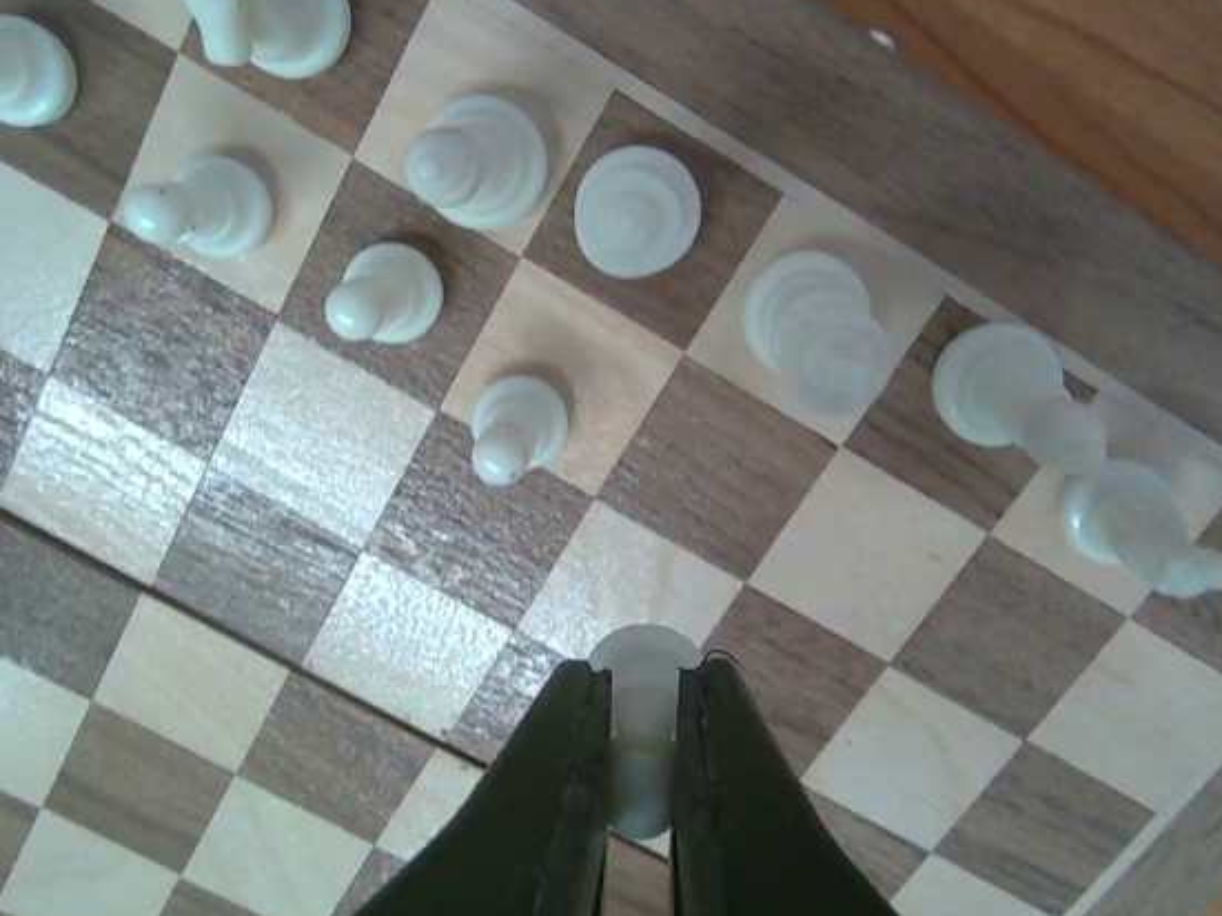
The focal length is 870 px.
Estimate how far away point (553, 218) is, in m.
0.138
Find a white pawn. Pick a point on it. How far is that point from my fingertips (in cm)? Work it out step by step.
Where the fingertips would meet: at (649, 710), depth ≈ 9.5 cm
White pawn: at (9, 65), depth ≈ 12.9 cm
Ahead = object depth − fingertip depth = 12.9 − 9.5 = 3.4 cm
Right of the fingertips ≈ -9.6 cm
Down from the fingertips ≈ -8.4 cm
Straight-line distance = √(ahead² + right² + down²) = √(3.4² + (-9.6)² + (-8.4)²) = 13.2 cm
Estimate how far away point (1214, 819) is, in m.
0.163
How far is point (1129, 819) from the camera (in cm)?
16.3
